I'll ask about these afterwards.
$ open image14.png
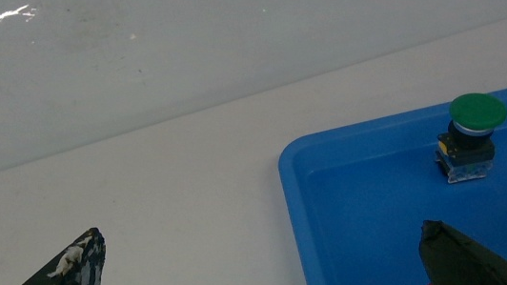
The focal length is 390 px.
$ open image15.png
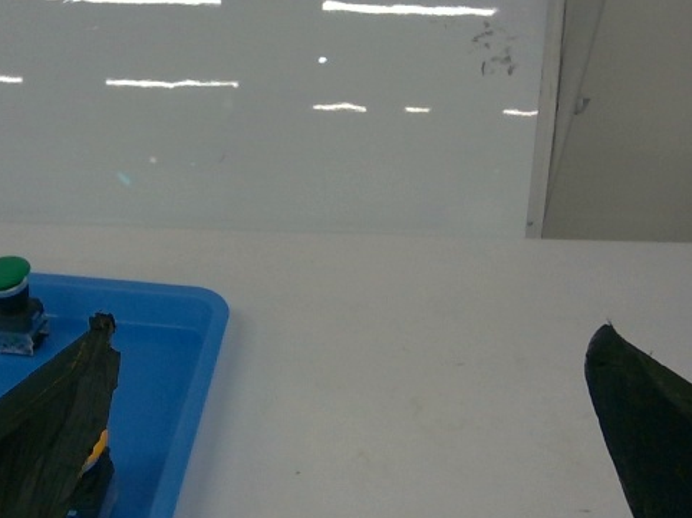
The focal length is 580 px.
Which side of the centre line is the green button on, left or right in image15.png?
left
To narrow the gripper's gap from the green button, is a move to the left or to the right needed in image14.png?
right
